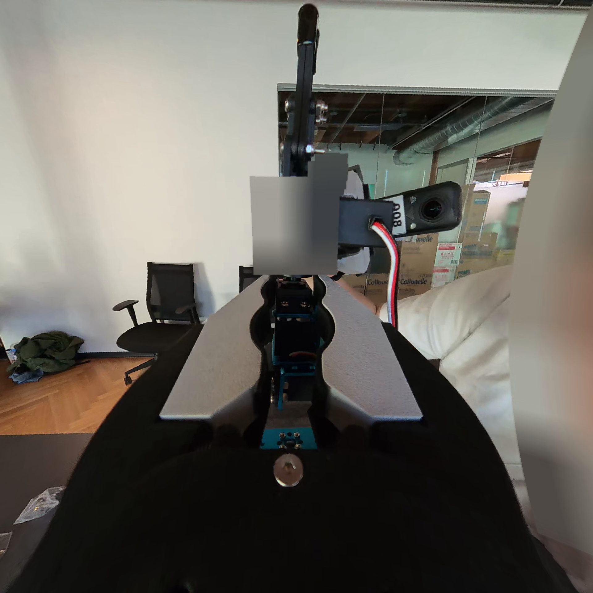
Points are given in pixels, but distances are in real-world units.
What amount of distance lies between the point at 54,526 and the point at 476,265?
126.74 inches

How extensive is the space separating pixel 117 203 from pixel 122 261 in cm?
50.4

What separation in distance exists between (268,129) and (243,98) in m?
0.281

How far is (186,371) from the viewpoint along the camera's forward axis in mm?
76

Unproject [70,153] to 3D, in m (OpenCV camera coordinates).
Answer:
(-1.820, -1.152, 2.002)

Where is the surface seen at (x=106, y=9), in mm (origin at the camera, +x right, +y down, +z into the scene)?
(-1344, -2034, 1761)

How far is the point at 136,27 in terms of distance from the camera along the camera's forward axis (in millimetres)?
1802

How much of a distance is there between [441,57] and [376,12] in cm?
60.5

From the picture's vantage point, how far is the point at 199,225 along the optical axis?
2.238 metres

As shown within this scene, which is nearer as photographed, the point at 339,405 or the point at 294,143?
the point at 339,405

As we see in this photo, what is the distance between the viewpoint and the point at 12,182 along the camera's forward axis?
2.045 metres

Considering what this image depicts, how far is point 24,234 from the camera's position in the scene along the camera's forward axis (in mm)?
2175

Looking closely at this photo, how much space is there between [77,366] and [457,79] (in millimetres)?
4315

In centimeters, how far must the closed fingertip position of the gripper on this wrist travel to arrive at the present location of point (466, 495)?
12.1

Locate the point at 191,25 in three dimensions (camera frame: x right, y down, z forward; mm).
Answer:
(-764, -1978, 1818)

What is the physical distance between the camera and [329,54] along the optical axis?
1923 millimetres

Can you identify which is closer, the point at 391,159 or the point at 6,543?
the point at 6,543

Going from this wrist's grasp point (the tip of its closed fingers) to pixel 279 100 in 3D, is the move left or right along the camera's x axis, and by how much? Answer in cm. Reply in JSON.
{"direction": "left", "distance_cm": 13.6}

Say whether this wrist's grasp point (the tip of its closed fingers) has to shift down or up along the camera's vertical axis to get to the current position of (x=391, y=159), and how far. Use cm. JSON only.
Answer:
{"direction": "up", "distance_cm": 190.7}

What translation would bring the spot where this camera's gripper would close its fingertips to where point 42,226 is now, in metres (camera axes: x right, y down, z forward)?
(-2.209, -0.591, 2.009)

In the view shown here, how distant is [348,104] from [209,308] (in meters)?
2.412

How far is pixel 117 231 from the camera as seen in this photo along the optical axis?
220.9 centimetres

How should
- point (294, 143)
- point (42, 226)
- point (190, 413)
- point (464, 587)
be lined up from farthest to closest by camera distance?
point (42, 226) → point (294, 143) → point (190, 413) → point (464, 587)

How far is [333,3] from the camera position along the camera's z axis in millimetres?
1827

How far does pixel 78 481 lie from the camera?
0.052 metres

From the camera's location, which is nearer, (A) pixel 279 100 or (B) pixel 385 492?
(B) pixel 385 492

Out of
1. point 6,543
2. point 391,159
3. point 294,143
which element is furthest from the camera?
point 391,159
